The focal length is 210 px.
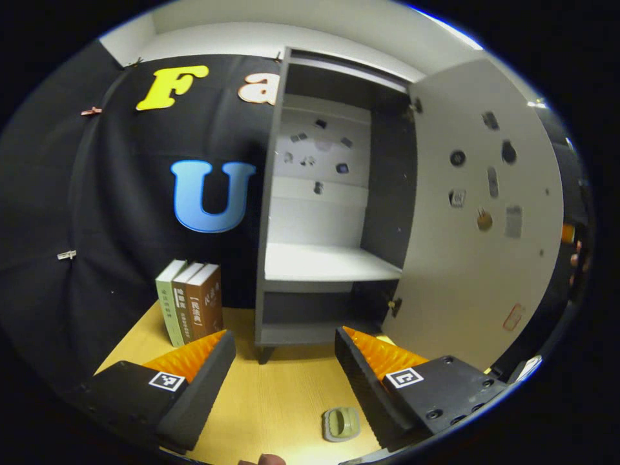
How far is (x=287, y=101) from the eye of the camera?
0.621 m

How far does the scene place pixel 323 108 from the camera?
660mm

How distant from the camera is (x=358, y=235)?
2.503 feet

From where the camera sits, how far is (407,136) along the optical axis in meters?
0.498

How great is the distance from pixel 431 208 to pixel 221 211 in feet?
2.243

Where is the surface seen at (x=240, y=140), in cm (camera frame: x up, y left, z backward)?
(41.4, 26.0, -70.4)

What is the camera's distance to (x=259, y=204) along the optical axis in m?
0.769

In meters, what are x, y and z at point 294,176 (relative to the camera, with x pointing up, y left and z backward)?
(0.212, 0.049, -0.667)

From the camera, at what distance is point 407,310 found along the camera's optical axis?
43.5 centimetres

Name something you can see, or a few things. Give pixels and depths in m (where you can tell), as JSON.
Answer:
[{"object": "white shelf", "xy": [328, 261], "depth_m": 0.527}, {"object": "wooden table", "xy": [270, 400]}, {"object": "cabinet", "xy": [321, 194], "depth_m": 0.696}]

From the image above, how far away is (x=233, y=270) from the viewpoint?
0.767 m

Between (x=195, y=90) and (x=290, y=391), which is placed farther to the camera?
(x=195, y=90)

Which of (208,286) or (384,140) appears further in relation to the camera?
(384,140)

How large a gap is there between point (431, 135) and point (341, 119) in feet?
1.329

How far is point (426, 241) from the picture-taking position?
0.422m

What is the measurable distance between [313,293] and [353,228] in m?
0.303

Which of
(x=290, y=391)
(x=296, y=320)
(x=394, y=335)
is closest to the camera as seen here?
(x=290, y=391)

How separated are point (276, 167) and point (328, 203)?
22.4 cm
